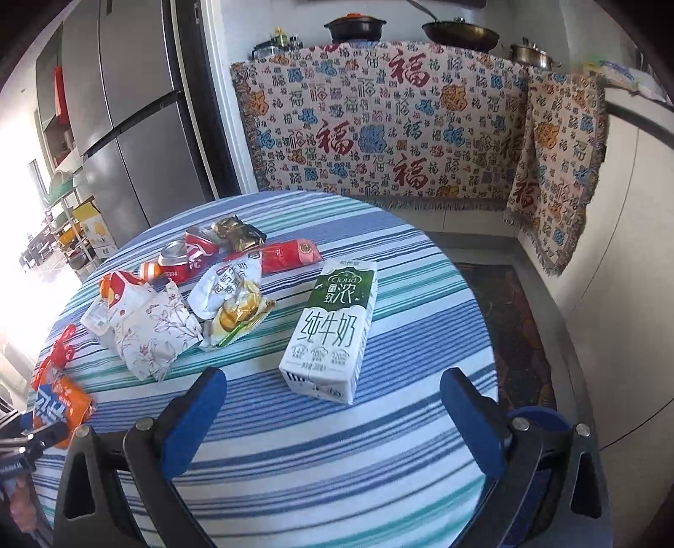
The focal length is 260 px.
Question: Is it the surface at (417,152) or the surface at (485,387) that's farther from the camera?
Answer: the surface at (417,152)

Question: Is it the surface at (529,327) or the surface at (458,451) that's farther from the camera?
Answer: the surface at (529,327)

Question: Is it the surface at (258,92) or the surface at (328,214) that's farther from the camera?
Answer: the surface at (258,92)

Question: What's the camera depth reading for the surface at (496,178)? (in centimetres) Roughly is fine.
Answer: 71 centimetres

